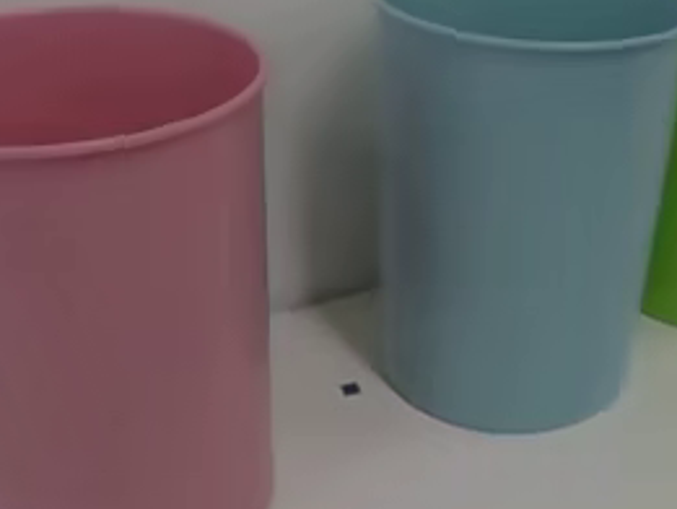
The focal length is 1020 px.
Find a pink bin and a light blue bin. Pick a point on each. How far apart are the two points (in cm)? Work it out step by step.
Pink bin: pixel (79, 255), depth: about 36.2 cm
Light blue bin: pixel (525, 146), depth: about 47.1 cm
Gap in the image plane: about 17.9 cm
Depth gap = 47.1 - 36.2 = 10.9 cm
Total distance = sqrt(gap in the image plane^2 + depth gap^2) = sqrt(17.9^2 + 10.9^2) = 21.0 cm
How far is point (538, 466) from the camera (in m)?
0.541
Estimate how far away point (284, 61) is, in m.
0.580
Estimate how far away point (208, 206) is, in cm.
38.3
